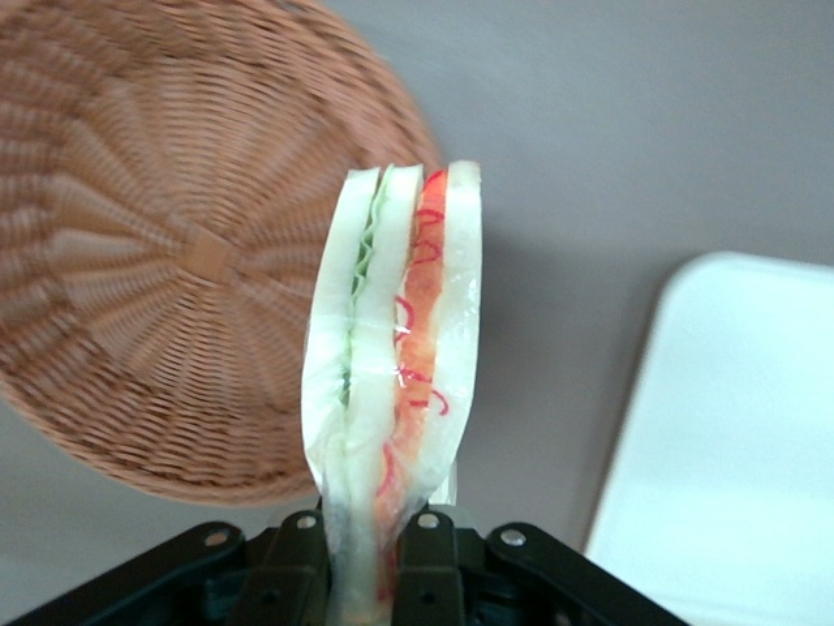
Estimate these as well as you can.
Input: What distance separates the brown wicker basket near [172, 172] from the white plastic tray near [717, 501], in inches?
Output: 16.0 inches
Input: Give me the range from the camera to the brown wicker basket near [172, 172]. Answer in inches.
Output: 11.6 inches
